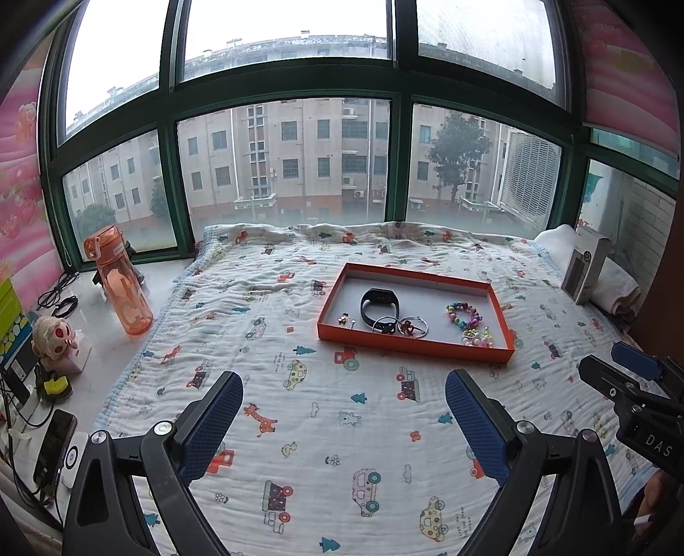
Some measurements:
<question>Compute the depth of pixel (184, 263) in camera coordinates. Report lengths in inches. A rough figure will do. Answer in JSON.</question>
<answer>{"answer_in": 26}</answer>
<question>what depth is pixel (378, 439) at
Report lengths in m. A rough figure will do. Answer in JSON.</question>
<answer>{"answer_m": 0.26}</answer>
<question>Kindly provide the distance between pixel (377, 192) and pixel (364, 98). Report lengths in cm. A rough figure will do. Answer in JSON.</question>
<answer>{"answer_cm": 26}</answer>
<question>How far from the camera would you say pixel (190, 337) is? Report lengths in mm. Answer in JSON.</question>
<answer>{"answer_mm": 384}</answer>
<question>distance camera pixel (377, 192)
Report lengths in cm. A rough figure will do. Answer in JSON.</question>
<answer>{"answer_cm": 66}</answer>
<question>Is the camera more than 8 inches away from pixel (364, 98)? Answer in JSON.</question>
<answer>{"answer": true}</answer>
